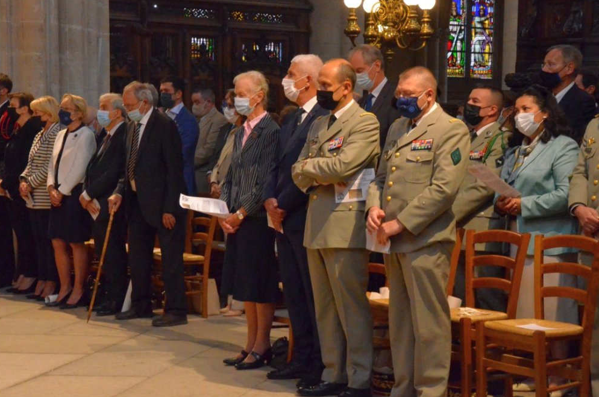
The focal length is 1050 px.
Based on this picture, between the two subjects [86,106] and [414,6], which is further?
[414,6]

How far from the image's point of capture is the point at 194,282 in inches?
317

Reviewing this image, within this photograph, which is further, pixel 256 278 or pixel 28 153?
pixel 28 153

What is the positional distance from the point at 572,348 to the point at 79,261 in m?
4.27

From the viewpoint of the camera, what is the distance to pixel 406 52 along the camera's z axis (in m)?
20.4

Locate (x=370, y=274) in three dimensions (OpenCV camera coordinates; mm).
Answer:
(437, 465, 6399)

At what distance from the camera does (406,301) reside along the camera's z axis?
198 inches

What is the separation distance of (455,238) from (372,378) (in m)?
0.97

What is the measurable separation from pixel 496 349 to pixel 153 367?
2.08 meters

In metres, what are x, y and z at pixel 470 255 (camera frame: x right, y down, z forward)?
(0.87, 0.29, 5.33)

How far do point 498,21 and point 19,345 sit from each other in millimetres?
18468

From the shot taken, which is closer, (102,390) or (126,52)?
(102,390)

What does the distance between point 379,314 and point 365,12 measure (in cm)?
939

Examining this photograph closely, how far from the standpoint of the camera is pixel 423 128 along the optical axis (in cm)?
500

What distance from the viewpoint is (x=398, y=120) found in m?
5.27

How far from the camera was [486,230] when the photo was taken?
5538mm

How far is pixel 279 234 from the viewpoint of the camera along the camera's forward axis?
227 inches

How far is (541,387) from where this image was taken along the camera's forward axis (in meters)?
4.69

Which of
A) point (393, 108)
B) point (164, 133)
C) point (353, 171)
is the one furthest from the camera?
point (164, 133)

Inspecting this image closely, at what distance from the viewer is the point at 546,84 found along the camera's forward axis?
611 cm

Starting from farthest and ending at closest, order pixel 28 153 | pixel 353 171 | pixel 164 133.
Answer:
pixel 28 153, pixel 164 133, pixel 353 171

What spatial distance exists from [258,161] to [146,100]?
6.14 feet

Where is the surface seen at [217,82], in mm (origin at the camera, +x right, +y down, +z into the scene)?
(-1223, -1721, 15560)
